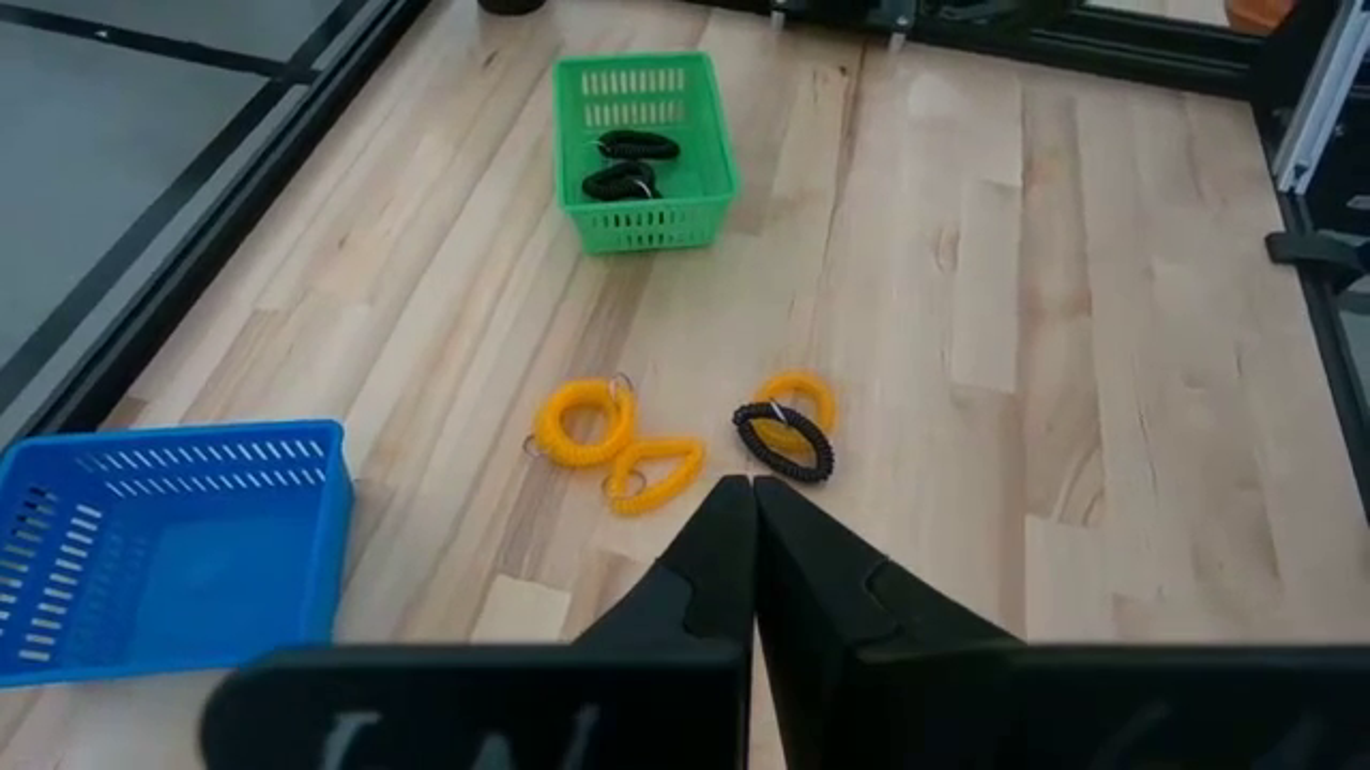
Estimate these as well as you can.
The black spring keychain near (750, 413) is approximately 0.034 metres in width.
Physically, the black spring keychain near (750, 413) is about 0.064 metres in length.
Comparing the green bin near (649, 93) with the blue bin near (174, 535), the nearer to the camera is the blue bin.
As the crow flies, the green bin near (649, 93) to the black spring keychain near (750, 413) is 0.275 metres.
